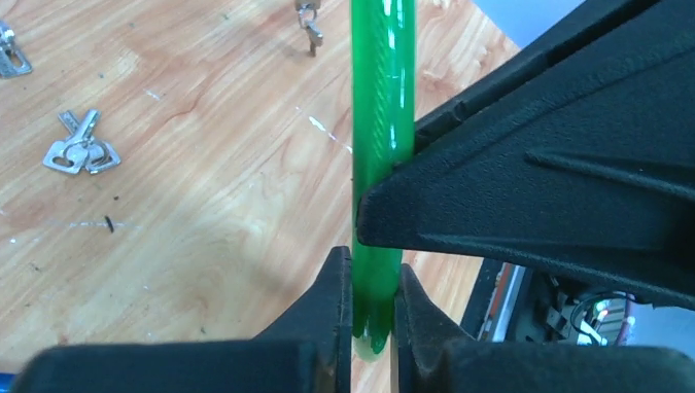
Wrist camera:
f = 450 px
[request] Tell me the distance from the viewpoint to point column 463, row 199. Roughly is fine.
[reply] Roughly 0.09 m from the viewpoint.
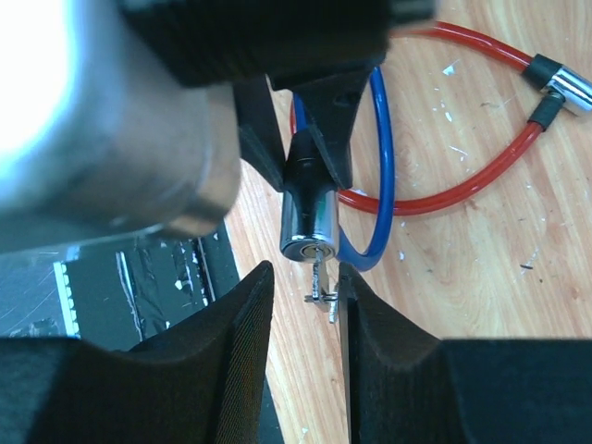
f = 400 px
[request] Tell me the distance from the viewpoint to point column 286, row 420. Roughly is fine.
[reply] Roughly 0.33 m from the viewpoint.
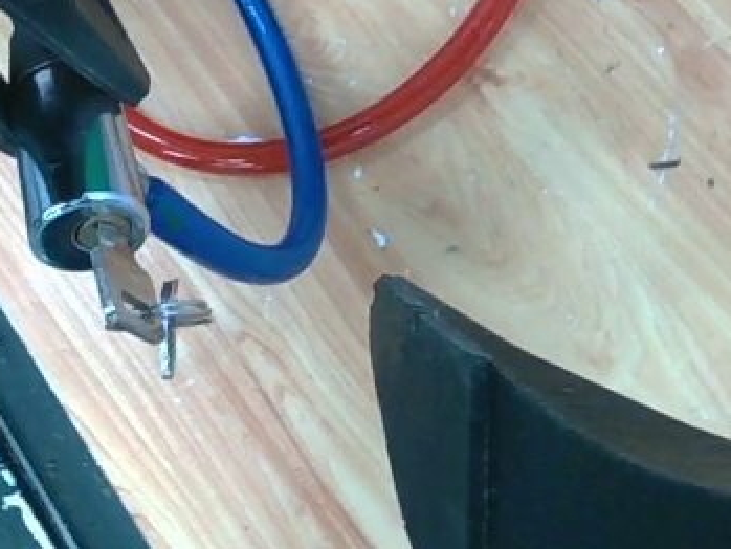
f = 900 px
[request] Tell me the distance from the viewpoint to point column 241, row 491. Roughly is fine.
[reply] Roughly 0.34 m from the viewpoint.
